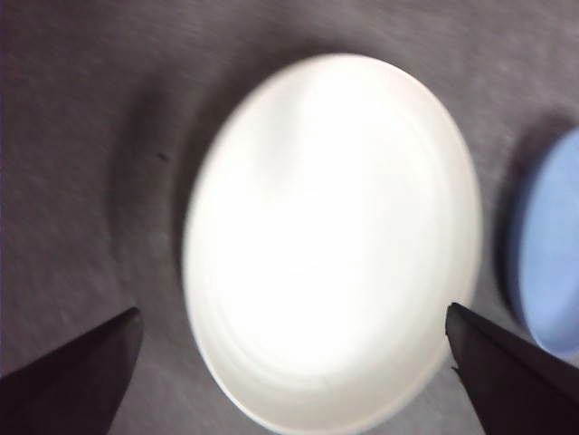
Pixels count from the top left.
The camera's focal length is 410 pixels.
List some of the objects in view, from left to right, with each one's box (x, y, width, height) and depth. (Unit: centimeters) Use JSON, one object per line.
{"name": "white oval bowl", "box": [183, 54, 298, 380], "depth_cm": 24.3}
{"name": "blue bowl", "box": [508, 129, 71, 229], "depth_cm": 36.9}

